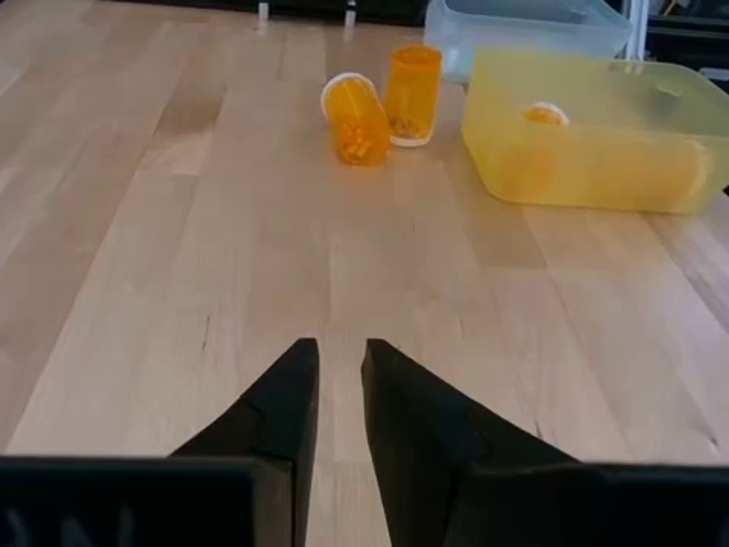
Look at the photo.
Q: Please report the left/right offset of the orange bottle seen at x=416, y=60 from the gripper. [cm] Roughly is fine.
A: Right: 8 cm
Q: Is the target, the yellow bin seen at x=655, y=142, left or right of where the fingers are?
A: Right
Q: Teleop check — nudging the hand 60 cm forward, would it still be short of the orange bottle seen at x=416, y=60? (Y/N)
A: N
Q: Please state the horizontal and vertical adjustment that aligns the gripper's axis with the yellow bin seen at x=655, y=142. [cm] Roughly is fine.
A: Right: 23 cm, up: 3 cm
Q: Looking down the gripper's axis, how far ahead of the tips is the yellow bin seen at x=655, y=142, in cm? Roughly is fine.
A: 24 cm
